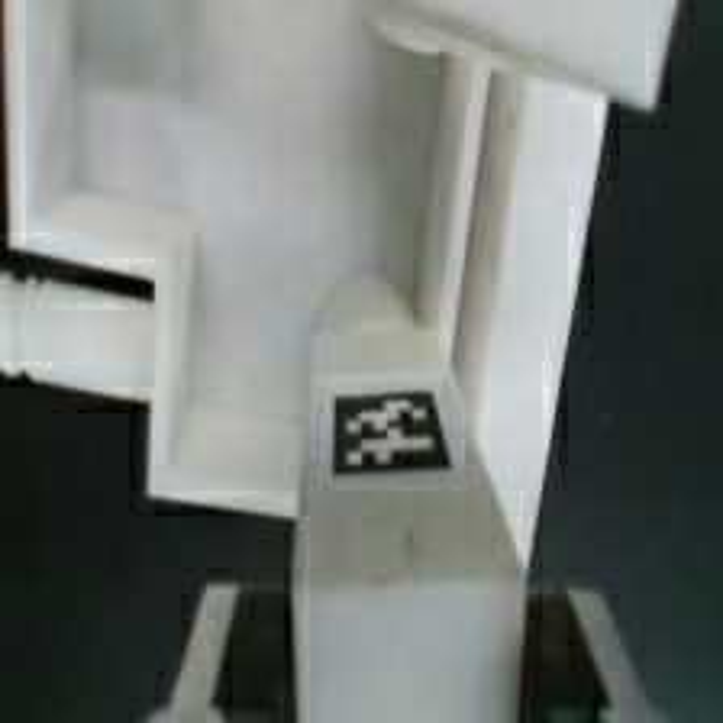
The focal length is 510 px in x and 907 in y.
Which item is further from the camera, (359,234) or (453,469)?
(359,234)

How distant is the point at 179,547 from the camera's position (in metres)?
0.16

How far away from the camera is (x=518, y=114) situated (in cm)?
12.0

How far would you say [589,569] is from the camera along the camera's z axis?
178 millimetres

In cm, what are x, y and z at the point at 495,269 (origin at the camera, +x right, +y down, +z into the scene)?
(3.2, -1.2, 12.6)

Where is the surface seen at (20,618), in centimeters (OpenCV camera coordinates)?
(-10.8, 4.6, 15.9)

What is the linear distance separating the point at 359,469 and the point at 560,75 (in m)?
0.04

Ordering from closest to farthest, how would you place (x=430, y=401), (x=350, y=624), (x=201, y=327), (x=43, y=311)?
(x=350, y=624) < (x=430, y=401) < (x=43, y=311) < (x=201, y=327)

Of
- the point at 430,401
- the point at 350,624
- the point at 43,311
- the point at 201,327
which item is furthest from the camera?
the point at 201,327

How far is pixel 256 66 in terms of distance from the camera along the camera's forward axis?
5.30 inches

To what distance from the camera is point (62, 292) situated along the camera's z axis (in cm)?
12.7

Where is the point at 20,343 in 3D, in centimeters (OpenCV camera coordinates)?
(-8.5, -0.2, 12.6)

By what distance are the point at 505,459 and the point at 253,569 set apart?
0.08 m

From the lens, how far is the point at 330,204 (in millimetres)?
143

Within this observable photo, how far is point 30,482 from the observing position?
15.1cm

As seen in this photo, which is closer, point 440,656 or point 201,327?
point 440,656

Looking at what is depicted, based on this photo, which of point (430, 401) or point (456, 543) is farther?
point (430, 401)

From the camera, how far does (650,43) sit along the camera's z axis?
56mm

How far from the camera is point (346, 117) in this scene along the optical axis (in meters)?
0.14

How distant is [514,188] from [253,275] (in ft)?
0.24

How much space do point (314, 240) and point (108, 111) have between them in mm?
56

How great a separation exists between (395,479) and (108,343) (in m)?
0.09

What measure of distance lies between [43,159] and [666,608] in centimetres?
20.9
